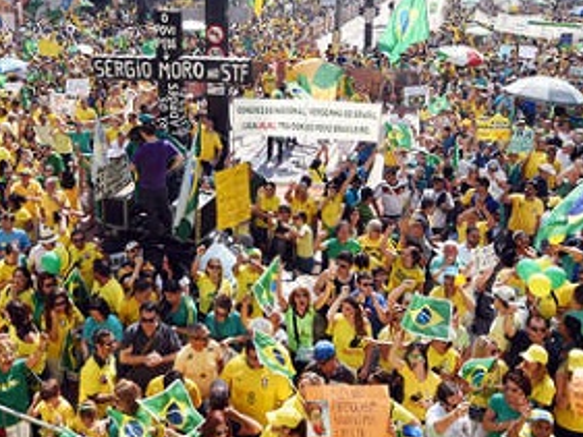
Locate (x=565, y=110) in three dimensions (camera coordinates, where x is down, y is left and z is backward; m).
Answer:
(-2.82, -6.98, -17.87)

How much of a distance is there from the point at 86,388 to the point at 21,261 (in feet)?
8.01

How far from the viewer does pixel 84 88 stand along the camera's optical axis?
1443 cm

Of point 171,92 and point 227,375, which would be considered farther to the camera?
point 171,92

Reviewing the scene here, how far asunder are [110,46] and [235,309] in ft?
77.1

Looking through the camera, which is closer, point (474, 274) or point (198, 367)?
point (198, 367)

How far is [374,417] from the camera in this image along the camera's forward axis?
15.9ft

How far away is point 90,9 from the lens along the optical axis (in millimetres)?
41083

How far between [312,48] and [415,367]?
23.8m

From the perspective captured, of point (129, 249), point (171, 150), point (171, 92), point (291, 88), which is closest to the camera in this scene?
point (129, 249)

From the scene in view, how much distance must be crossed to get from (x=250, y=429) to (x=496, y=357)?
2.17m

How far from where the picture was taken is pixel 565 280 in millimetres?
7278

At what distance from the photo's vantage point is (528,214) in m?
9.85

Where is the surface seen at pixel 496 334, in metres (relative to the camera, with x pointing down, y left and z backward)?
(1.02, -1.83, -6.50)

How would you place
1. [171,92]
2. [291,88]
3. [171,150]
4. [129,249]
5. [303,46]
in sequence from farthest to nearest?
[303,46]
[291,88]
[171,92]
[171,150]
[129,249]

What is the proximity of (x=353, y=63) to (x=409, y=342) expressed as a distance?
59.4ft

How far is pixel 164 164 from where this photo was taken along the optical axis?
978cm

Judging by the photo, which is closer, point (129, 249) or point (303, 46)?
point (129, 249)

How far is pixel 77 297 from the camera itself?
7.53 m

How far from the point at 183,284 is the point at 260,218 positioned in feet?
9.20

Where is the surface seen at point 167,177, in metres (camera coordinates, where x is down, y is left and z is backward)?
(-0.63, 1.84, -9.97)

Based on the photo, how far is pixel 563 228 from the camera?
7.85m

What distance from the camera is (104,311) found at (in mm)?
7069
